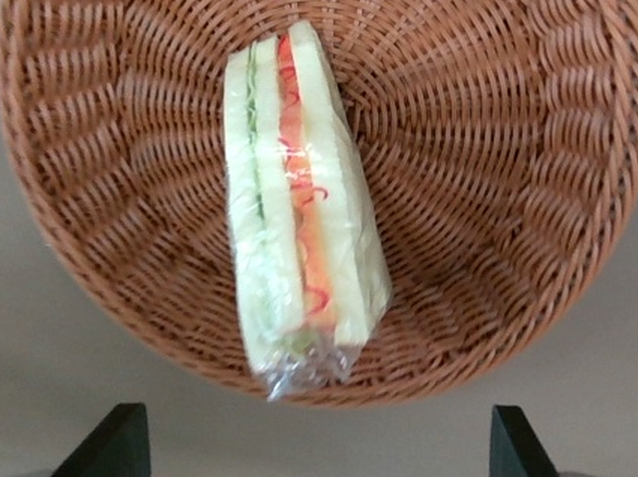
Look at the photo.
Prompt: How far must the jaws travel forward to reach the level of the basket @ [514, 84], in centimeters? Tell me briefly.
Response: Roughly 13.9 centimeters ahead of the tips.

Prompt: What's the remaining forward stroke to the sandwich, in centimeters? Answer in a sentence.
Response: The sandwich is 7.2 centimeters ahead.

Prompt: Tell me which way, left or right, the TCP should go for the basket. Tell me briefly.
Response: Going by the photo, right.

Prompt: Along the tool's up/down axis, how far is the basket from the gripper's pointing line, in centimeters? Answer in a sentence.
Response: I'd say 10.0 centimeters up.

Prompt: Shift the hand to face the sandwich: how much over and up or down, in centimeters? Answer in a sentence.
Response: Move 1.5 centimeters to the left and 4.3 centimeters up.

